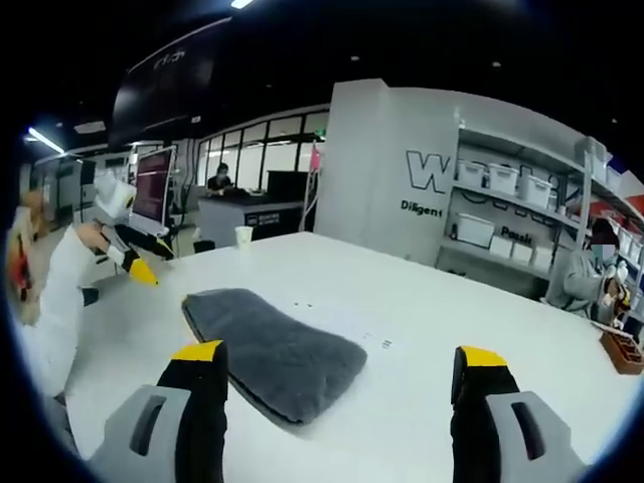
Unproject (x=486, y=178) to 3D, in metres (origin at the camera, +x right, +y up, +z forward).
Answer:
(1.443, 0.685, 1.543)

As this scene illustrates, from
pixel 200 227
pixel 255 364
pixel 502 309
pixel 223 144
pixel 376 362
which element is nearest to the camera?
pixel 255 364

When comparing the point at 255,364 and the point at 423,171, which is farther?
the point at 423,171

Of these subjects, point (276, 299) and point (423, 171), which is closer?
point (276, 299)

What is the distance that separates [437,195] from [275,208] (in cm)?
195.1

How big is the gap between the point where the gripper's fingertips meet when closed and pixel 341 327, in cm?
32.2

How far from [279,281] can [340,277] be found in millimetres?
197

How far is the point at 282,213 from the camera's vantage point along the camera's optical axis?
8.683ft

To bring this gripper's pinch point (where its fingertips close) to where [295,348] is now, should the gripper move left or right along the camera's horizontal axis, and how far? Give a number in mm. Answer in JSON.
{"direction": "left", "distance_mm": 68}

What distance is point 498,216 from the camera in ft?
6.159

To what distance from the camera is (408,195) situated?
7.949 feet

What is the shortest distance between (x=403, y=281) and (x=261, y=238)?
206.0cm

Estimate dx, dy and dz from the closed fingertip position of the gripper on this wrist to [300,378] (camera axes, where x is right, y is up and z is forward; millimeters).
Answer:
(-55, -113, 116)

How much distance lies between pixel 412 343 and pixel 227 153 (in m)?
5.934

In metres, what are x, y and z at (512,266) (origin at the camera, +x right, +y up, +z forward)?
(1.655, -0.137, 1.449)

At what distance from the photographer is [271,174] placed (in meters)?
3.951

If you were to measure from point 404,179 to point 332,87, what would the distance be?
1.929 meters

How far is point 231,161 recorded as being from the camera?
184.91 inches

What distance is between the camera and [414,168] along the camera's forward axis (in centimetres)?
231.0

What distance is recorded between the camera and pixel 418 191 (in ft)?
7.718

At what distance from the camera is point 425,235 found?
2407 mm

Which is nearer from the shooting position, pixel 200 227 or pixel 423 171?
pixel 423 171

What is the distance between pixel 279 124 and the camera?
3.754m

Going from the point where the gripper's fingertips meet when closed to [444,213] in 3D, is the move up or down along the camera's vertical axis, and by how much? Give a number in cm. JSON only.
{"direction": "up", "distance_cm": 38.8}

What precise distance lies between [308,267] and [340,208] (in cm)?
219.2

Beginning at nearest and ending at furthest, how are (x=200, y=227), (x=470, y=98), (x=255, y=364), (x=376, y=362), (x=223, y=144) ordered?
(x=255, y=364)
(x=376, y=362)
(x=470, y=98)
(x=200, y=227)
(x=223, y=144)

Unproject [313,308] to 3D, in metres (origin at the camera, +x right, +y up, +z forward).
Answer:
(-0.046, -0.134, 0.488)
